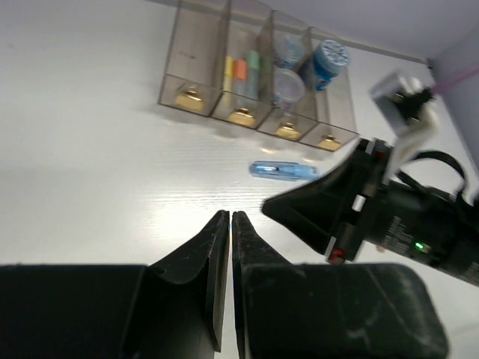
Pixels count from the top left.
width of the blue marker at <287, 171> (cm)	3.0
viewer distance to the blue marker at <287, 171> (cm)	46.1
the orange cap distance from lens (cm)	49.5
